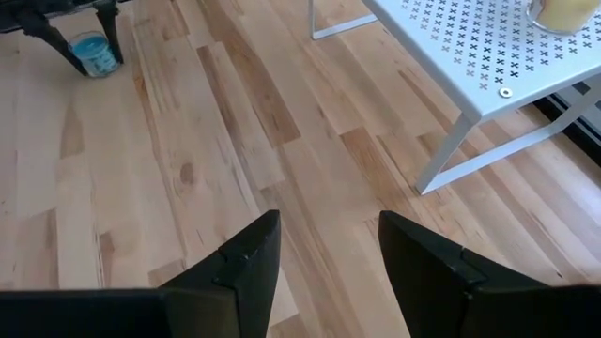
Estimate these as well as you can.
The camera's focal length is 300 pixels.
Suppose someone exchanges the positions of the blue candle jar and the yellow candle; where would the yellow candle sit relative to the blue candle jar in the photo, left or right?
left
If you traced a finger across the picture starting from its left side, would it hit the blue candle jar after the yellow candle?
no
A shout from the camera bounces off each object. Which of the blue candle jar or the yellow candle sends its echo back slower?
the blue candle jar
